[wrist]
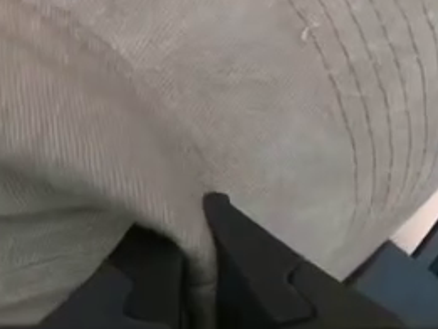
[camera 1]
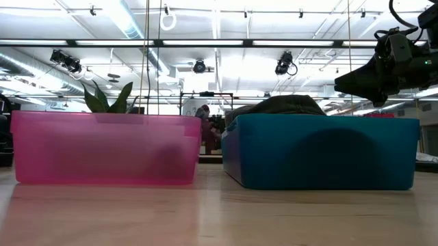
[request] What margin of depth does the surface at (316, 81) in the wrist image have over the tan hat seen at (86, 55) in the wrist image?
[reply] 1.6in
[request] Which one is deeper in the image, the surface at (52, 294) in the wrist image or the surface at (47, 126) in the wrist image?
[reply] The surface at (52, 294) in the wrist image
